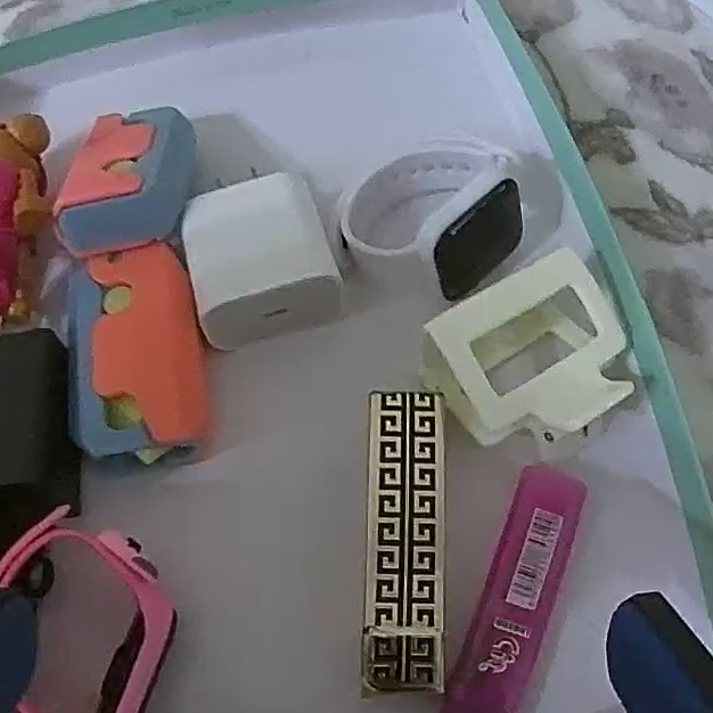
Input: What's the straight distance from the shallow teal-rimmed box at (666,409) over to the orange-and-blue case at (133,295)?
Output: The estimated distance from the orange-and-blue case at (133,295) to the shallow teal-rimmed box at (666,409) is 15.6 cm.
Input: From where this photo was taken, how far away is the magenta bar at (515,613)?
Output: Measured from the camera, the magenta bar at (515,613) is 16.7 cm away.
Input: Could you estimate how far the cream clip at (531,344) is from the camera?
Output: Along the camera's viewing axis, the cream clip at (531,344) is 18.3 cm out.
Input: In this image, is the gold-patterned bar at (404,533) narrower than 3 cm?
Output: yes
Input: how far is it the pink watch at (108,647) to the white charger at (262,261)
Output: The segment joining the pink watch at (108,647) and the white charger at (262,261) has a length of 11.8 cm.
